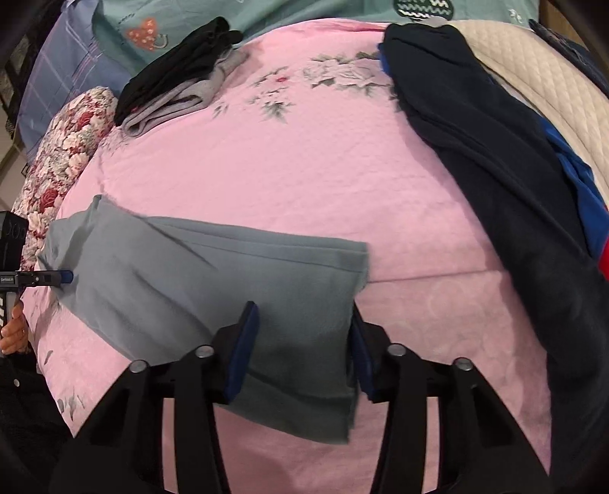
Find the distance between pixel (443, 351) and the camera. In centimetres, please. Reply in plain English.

Seen from the camera, pixel (443, 351) lies at a depth of 9.8 centimetres.

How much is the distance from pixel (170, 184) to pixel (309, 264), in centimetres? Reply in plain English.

Between pixel (170, 184) and pixel (309, 264), the distance is 19.9 centimetres.

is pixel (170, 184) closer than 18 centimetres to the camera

no

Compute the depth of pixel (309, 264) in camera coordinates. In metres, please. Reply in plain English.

Relative to the camera, pixel (309, 264) sits at a depth of 0.138 metres.

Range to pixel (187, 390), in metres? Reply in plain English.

In camera coordinates, pixel (187, 390) has a depth of 0.054 metres.

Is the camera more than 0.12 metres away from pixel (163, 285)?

yes

